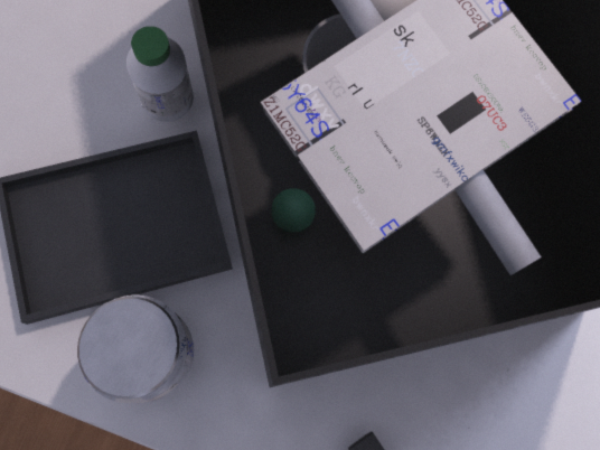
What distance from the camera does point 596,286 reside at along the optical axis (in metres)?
0.65

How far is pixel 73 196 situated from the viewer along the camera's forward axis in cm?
68.5

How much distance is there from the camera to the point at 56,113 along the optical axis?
0.70 meters

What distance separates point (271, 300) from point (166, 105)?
0.655 ft

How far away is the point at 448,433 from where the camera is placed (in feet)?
2.16

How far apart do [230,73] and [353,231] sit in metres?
0.27

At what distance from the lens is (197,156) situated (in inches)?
26.94

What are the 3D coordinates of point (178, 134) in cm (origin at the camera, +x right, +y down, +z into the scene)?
(-11.2, -8.4, 68.8)

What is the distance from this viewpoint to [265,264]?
680 mm

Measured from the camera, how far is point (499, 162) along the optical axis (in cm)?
71.3

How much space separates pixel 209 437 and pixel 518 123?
0.37 meters

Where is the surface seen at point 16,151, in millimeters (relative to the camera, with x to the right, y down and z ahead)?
(-264, -68, 695)

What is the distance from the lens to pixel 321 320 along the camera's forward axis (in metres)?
0.67

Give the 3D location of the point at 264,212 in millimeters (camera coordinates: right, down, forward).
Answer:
(-33, -12, 691)

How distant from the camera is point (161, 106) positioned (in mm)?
671

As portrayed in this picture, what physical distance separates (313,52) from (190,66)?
132mm
